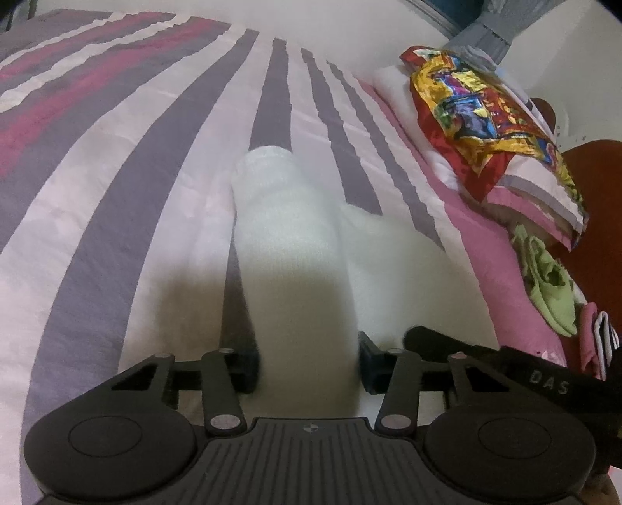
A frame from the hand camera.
How far does the camera sit from the spot at (154, 164), in centimeters? Format: JSON
=> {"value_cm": 20.4}
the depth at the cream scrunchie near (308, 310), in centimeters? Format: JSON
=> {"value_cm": null}
Give a pixel on a white fleecy garment, and its distance along the optical axis in centimeters. Format: JSON
=> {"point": [295, 248], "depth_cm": 14.9}
